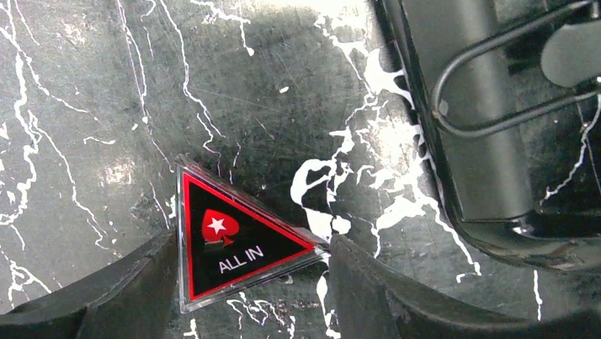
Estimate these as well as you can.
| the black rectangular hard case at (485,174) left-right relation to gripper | right |
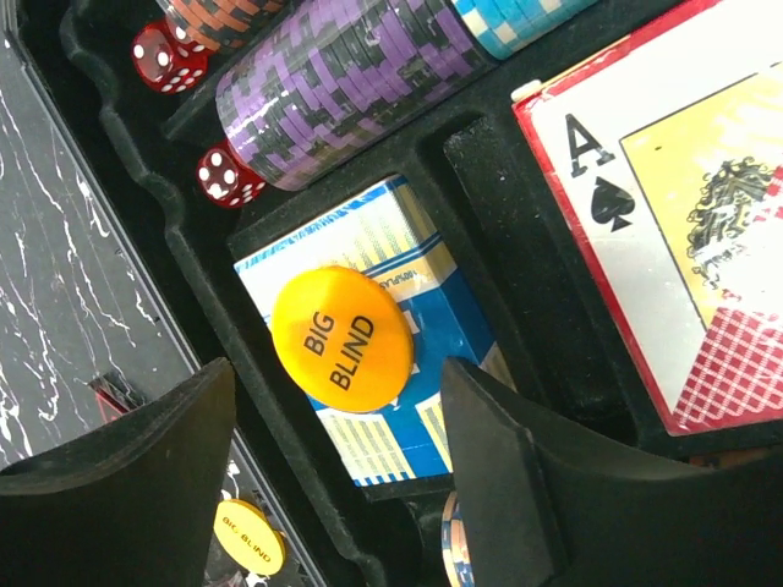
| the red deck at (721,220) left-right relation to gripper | right |
